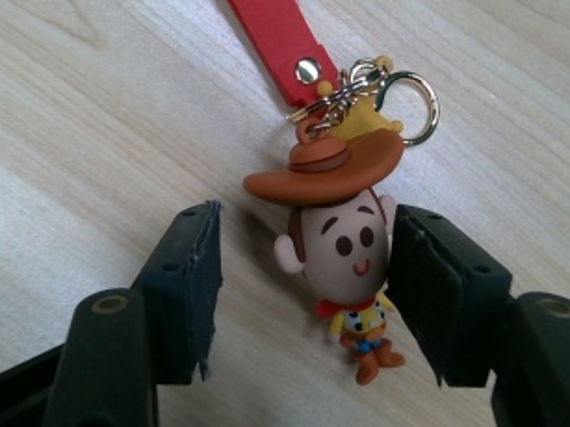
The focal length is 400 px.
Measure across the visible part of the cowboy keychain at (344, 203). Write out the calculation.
Actual size ≈ 9.2 cm
Edges: (334, 68), (359, 383)
Size in the image = √((359 - 334)² + (383 - 68)²) = 316 px
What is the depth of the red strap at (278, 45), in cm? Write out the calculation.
Actual size ≈ 1.6 cm
Edges: (261, 55), (309, 28)
Size in the image = √((309 - 261)² + (55 - 28)²) = 55 px
Distance from the camera = focal length · actual size / size in the image = 400 · 1.6 / 55 = 11.6 cm
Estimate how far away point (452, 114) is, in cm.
13.1
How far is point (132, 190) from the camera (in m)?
0.112
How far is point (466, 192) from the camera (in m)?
0.132
